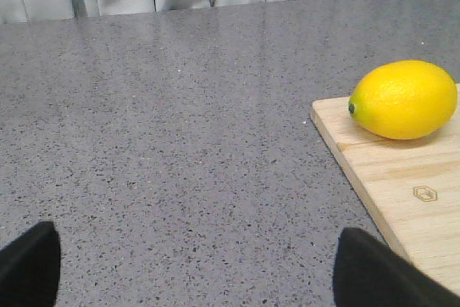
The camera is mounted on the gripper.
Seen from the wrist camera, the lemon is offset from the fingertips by 159 mm right.
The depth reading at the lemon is 323 mm.
